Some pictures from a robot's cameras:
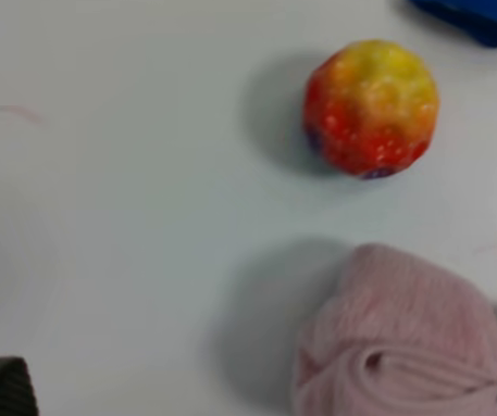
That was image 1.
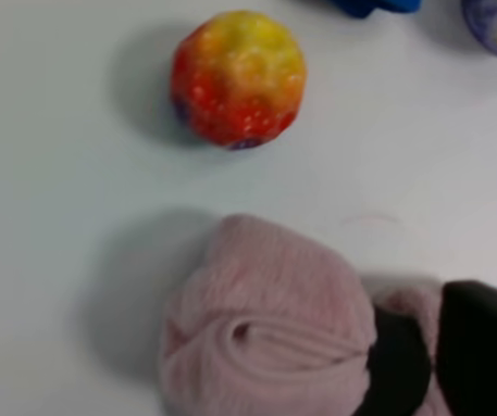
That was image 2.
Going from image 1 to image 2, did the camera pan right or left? right
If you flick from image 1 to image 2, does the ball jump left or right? left
